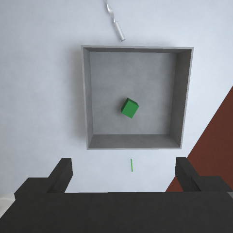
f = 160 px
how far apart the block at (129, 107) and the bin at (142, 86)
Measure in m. Around 0.067m
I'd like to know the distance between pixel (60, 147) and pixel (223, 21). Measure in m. Around 0.487m
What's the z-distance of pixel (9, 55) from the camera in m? Around 0.374m
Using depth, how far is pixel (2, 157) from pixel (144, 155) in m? Around 0.375m
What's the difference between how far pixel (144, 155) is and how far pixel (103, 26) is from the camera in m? Around 0.086m
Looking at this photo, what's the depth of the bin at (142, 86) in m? Around 0.387m
